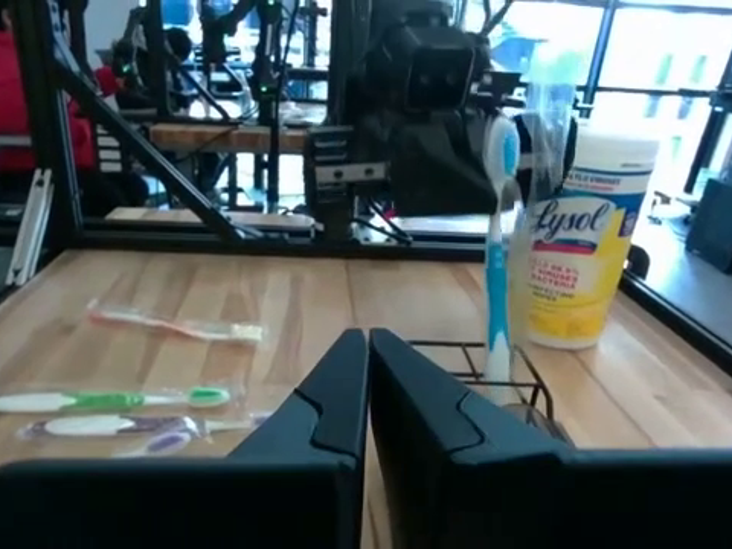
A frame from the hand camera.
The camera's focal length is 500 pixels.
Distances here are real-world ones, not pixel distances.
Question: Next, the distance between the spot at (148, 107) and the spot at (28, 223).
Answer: Somewhere around 1.342 m.

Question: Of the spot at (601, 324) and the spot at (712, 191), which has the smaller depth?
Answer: The spot at (601, 324) is closer to the camera.

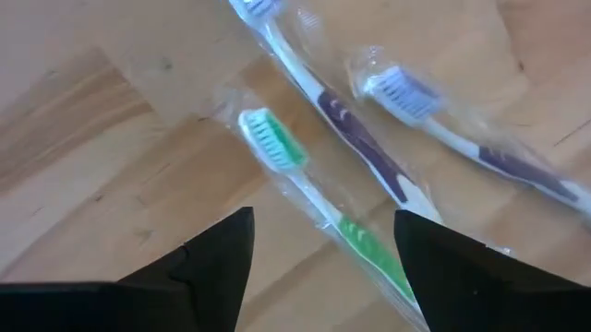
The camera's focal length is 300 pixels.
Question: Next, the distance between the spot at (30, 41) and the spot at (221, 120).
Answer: Somewhere around 0.075 m.

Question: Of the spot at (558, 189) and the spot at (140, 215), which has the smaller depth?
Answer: The spot at (140, 215) is closer to the camera.

